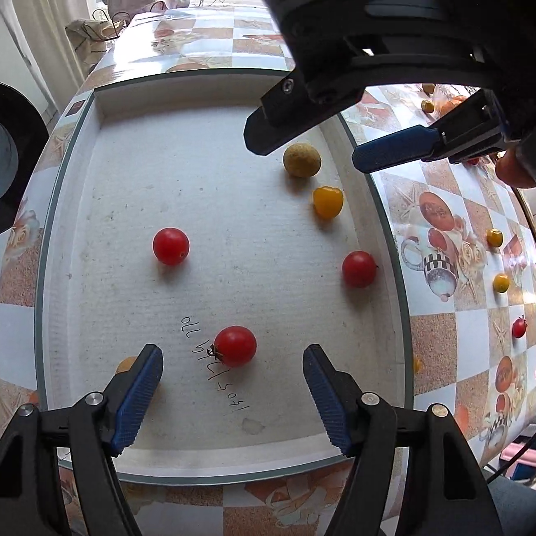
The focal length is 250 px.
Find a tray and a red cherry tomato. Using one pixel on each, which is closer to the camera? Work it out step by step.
Tray: at (158, 155), depth ~ 17.5 cm
Red cherry tomato: at (169, 244), depth ~ 13.8 cm
Compare the depths: 13.8 < 17.5
Closer: red cherry tomato
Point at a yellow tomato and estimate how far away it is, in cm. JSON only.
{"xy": [327, 198], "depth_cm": 15.5}
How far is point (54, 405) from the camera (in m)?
0.110
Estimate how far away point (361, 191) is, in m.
0.153
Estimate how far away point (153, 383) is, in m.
0.096
